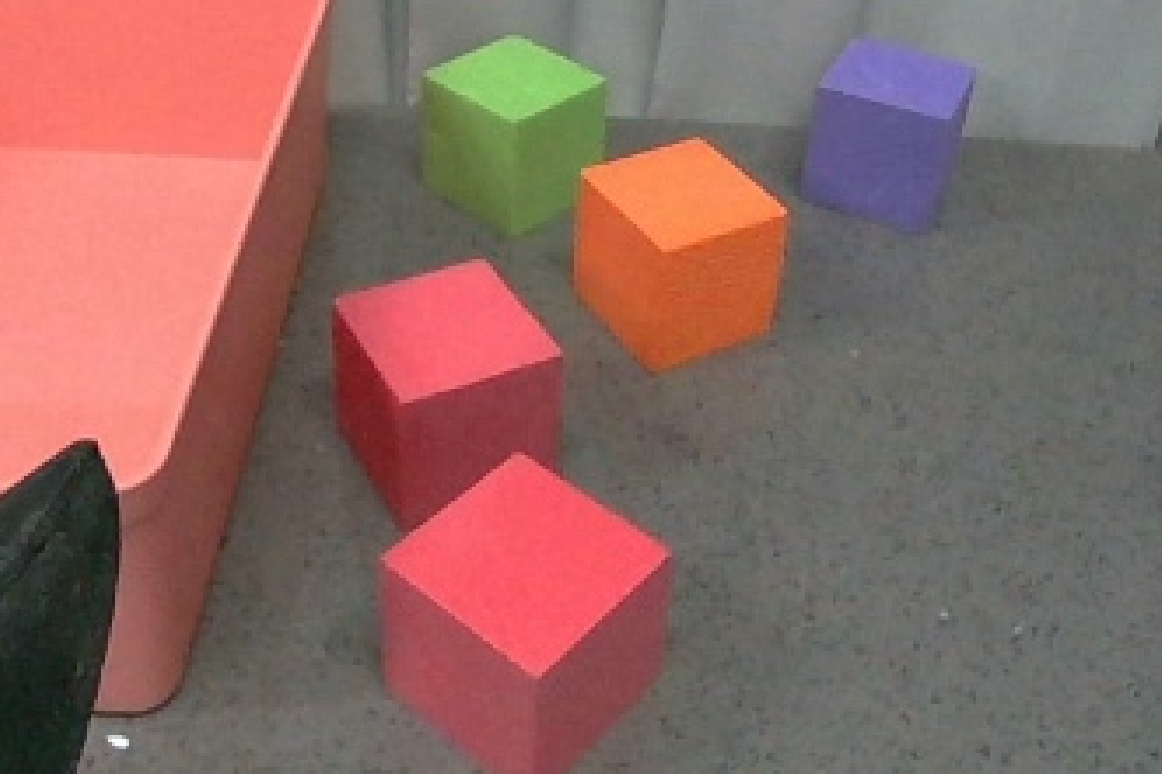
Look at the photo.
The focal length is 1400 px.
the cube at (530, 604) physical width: 82 mm
